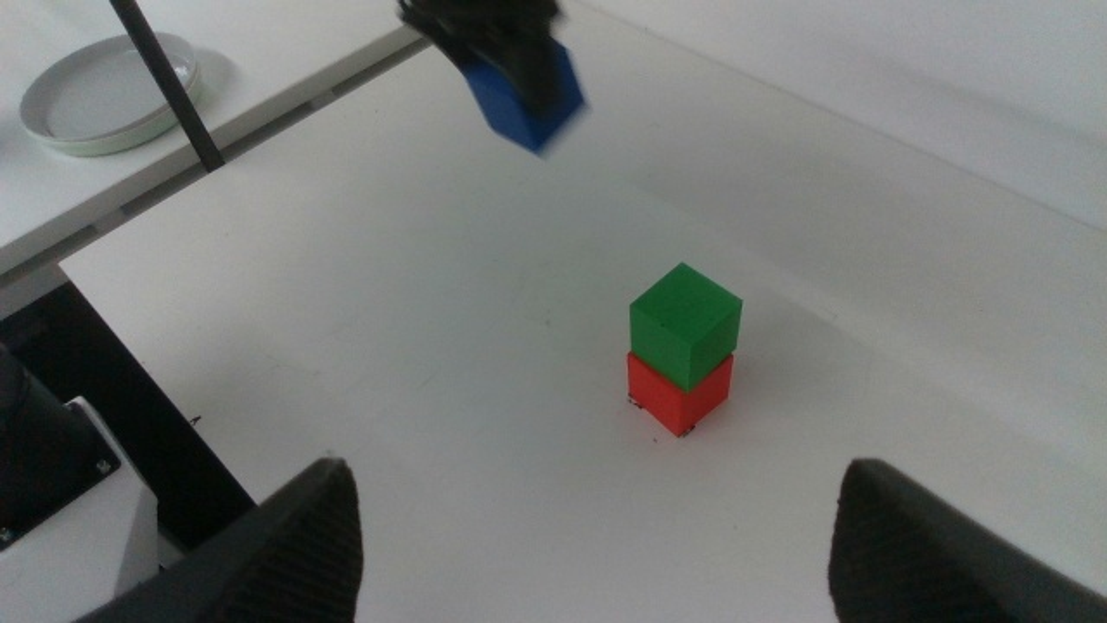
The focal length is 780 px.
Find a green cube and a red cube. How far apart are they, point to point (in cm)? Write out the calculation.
Green cube: at (685, 314), depth ≈ 46.2 cm
Red cube: at (678, 407), depth ≈ 50.5 cm
Offset across the image ≈ 6.1 cm
Depth offset = 50.5 - 46.2 = 4.3 cm
Straight-line distance = sqrt(offset across the image^2 + depth offset^2) = sqrt(6.1^2 + 4.3^2) = 7.5 cm
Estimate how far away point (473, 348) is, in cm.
59.5
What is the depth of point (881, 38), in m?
0.641
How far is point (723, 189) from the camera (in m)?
0.674
